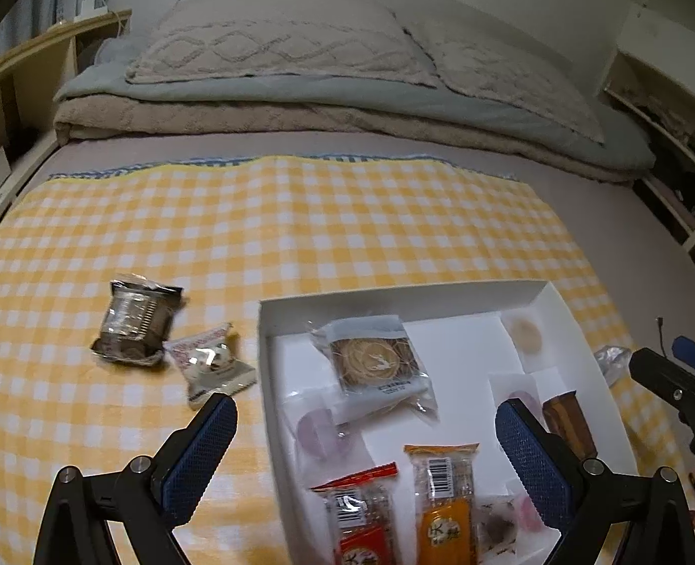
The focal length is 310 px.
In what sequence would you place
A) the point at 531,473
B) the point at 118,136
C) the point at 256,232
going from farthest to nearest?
the point at 118,136
the point at 256,232
the point at 531,473

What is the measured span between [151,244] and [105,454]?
23.1cm

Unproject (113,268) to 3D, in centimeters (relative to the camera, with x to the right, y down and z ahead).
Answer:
(-26.0, -2.2, 28.7)

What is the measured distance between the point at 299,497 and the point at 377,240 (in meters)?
0.277

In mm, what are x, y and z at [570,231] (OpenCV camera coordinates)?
(433, -111, 517)

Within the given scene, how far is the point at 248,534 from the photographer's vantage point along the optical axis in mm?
165

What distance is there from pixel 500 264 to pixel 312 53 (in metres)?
0.578

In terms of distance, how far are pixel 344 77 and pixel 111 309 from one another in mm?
599

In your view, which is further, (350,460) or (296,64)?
(296,64)

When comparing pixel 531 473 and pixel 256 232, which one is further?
pixel 256 232

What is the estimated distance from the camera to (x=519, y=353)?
0.966ft

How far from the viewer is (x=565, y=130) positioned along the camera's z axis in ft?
2.270

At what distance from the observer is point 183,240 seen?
330 mm

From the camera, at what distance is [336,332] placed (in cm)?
25.5

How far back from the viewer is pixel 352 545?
0.156 m

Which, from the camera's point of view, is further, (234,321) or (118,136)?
(118,136)

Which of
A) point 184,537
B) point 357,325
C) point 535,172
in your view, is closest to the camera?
point 184,537

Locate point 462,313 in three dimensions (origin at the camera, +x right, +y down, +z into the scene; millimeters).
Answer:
(111, 28, 296)

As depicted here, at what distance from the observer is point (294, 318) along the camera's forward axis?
0.250 metres

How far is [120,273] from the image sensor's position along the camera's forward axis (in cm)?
28.7

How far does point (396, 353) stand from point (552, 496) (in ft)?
0.626

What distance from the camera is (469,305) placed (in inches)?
11.47

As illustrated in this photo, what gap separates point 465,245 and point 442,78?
1.666 ft
